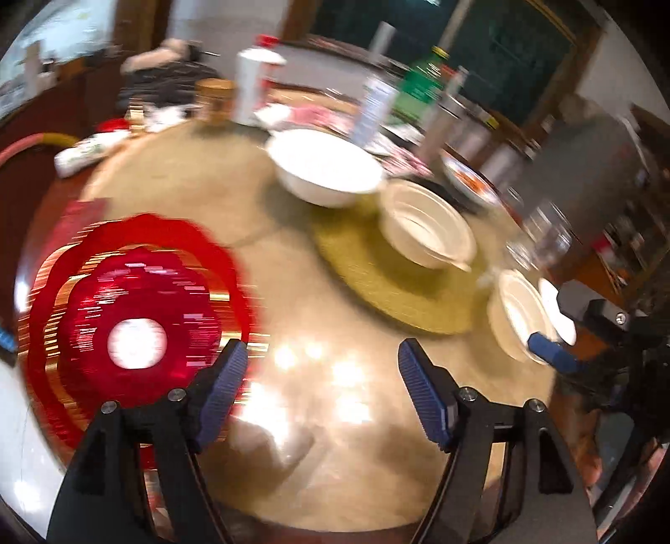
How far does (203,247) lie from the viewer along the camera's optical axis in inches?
7.45

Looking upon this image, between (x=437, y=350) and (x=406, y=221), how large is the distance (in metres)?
0.191

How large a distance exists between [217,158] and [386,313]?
0.356 metres

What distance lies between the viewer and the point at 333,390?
0.233 metres

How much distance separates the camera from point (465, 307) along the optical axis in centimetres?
32.4

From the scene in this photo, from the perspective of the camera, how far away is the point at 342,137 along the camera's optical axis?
1.559ft

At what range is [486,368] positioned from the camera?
0.301 m

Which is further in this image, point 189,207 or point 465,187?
point 465,187

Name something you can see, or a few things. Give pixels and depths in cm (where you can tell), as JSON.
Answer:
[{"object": "jar", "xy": [214, 101], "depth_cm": 34.7}, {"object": "round table", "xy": [335, 460], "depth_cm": 19.2}, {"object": "gold placemat", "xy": [377, 280], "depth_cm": 29.9}, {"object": "cream bowl", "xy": [427, 226], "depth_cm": 37.5}, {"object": "clear glass", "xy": [545, 234]}, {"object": "white bowl", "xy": [327, 168], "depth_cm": 35.1}]

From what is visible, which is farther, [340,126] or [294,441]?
[340,126]

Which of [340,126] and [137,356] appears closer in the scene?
[137,356]

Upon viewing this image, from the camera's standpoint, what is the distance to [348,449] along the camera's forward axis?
0.661 feet

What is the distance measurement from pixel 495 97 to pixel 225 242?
2.082 m

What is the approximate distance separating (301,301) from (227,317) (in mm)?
111

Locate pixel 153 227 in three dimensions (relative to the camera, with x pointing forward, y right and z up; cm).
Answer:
(18.3, -14.4, 3.9)

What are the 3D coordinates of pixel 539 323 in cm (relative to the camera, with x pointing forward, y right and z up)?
(30.4, 35.2, -8.0)

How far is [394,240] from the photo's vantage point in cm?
30.5

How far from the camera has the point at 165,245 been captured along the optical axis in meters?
0.187
